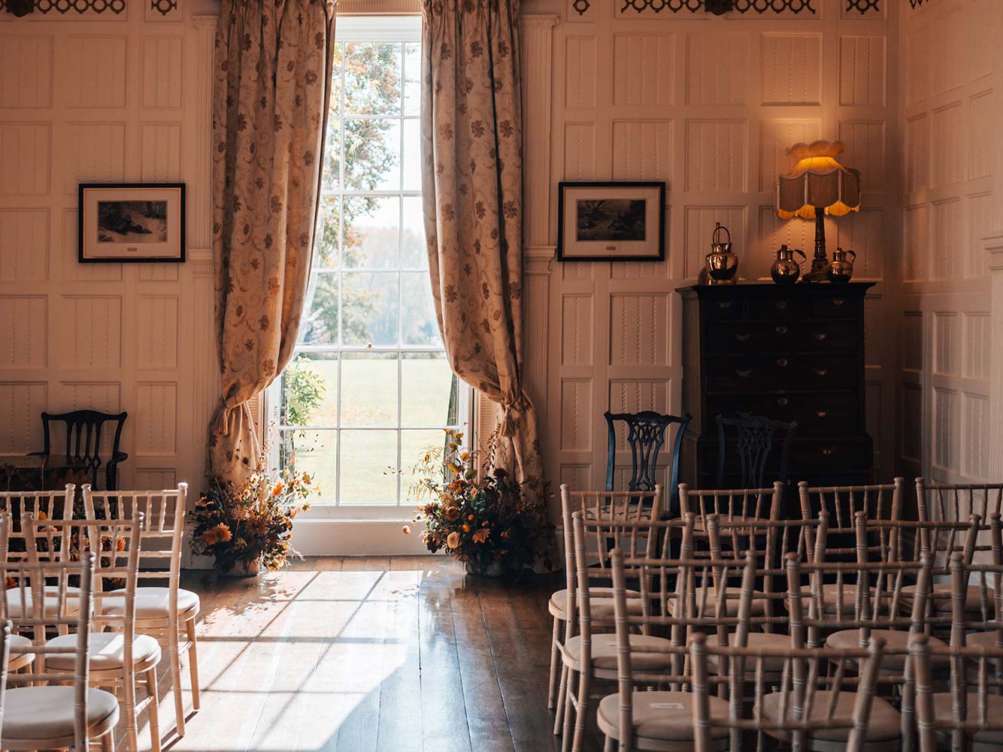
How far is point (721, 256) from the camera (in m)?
6.836
